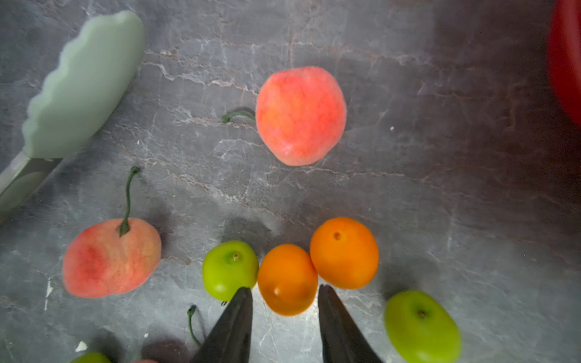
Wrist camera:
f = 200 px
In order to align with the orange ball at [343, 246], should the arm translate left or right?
The answer is right.
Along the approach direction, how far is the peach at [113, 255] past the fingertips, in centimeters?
About 1.5 centimeters, forward only.
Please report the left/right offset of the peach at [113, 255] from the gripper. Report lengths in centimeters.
Roughly 8.5 centimeters to the left.
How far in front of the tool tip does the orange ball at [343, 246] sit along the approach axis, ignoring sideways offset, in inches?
It's 0.4 inches.
